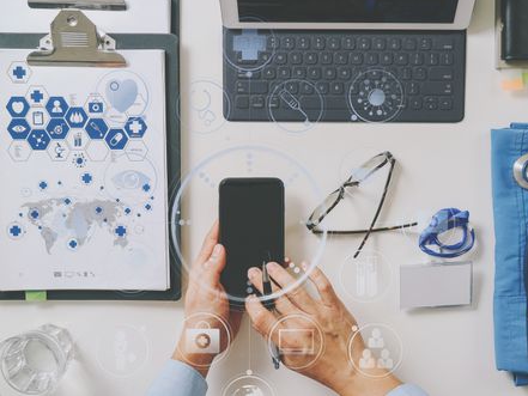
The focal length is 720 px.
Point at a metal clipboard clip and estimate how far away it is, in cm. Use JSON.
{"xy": [76, 44], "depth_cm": 87.7}
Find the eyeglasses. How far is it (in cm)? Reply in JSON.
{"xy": [357, 183], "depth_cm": 90.8}
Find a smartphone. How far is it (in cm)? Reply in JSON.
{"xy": [250, 229], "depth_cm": 88.1}
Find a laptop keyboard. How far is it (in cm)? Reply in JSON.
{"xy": [344, 74], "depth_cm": 90.2}
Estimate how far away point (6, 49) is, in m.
0.874
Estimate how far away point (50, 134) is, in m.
0.885
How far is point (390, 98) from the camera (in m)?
0.904
